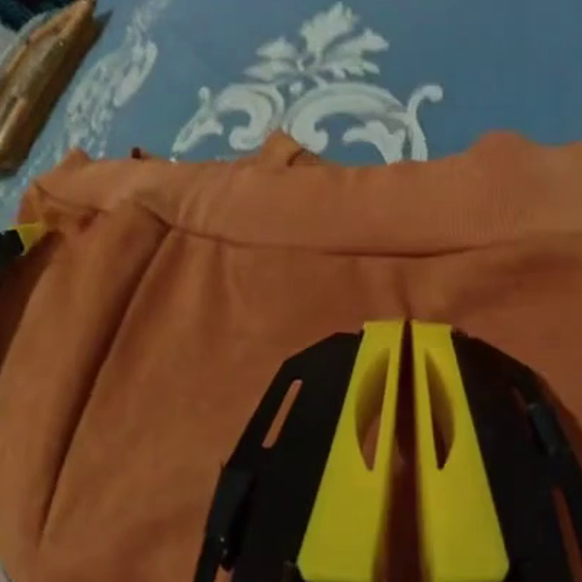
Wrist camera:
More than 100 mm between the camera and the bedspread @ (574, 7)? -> yes
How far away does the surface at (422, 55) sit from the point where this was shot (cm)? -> 28.1 cm
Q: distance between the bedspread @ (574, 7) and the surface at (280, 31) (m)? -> 0.279 m
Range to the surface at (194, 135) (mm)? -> 394 mm
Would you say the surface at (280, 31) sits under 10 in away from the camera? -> no
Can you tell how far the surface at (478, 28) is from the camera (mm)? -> 262 mm
